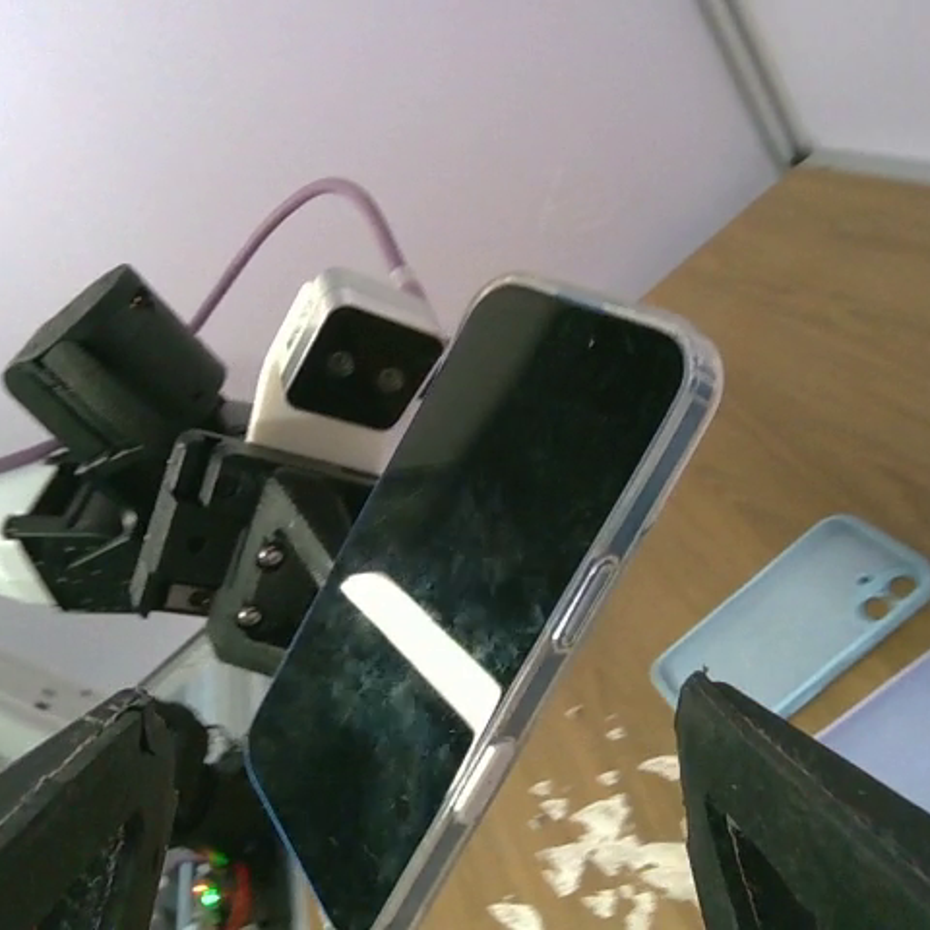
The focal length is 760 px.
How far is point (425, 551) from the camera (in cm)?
17.5
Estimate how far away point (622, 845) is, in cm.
41.3
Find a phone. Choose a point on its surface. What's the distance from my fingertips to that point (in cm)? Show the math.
Where the fingertips would meet: pixel (425, 728), depth ≈ 9.6 cm
Phone: pixel (477, 582), depth ≈ 16.0 cm
Ahead = object depth - fingertip depth = 16.0 - 9.6 = 6.4 cm
Right of the fingertips ≈ 1.1 cm
Down from the fingertips ≈ -0.9 cm
Distance = sqrt(ahead^2 + right^2 + down^2) = sqrt(6.4^2 + 1.1^2 + (-0.9)^2) = 6.6 cm
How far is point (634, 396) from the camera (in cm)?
14.5
